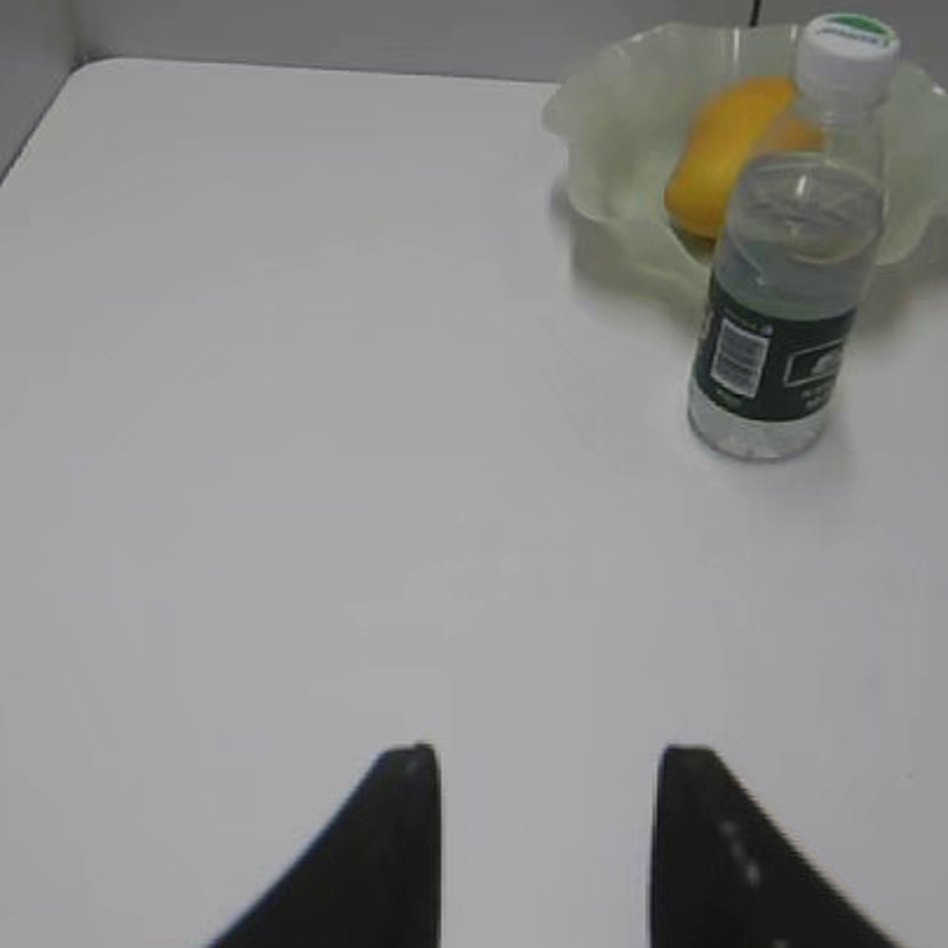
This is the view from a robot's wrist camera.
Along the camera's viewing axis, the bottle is 16.2 inches out.
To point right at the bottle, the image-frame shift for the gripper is up.
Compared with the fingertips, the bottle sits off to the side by 3.7 inches right.
